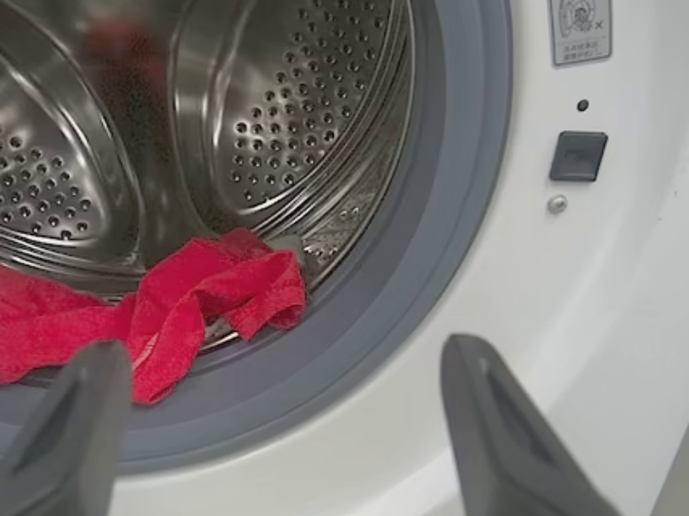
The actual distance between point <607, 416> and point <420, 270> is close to 12.8 cm.
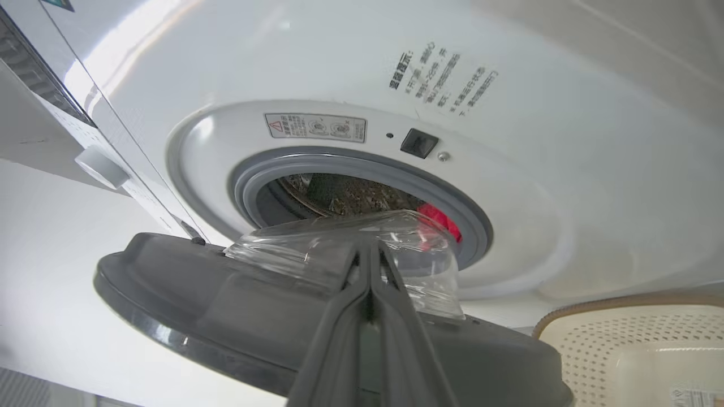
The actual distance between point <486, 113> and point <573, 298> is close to 32.9 cm.
